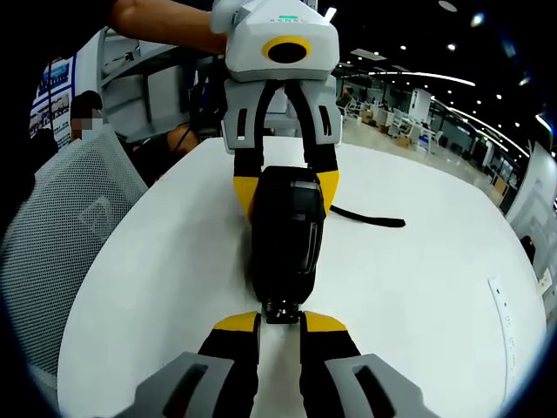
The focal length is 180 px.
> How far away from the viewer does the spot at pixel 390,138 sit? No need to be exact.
Roughly 143 in.
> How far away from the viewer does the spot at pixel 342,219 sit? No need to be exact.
Roughly 9 in.
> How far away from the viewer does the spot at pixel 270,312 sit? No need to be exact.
Roughly 5 in.
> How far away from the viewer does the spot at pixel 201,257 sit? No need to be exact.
Roughly 7 in.
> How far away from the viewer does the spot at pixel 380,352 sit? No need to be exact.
Roughly 4 in.
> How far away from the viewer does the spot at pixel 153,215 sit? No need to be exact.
Roughly 8 in.
